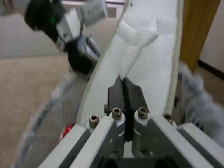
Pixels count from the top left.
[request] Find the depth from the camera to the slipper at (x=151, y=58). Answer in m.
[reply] 0.153 m
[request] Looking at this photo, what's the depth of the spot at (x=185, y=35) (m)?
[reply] 0.896 m
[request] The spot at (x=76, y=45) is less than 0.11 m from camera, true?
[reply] no
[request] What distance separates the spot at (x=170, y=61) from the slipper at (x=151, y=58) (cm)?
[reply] 2.4 cm
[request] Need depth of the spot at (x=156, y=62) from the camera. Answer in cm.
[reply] 15.0 cm
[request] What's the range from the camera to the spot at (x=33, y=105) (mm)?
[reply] 671 mm
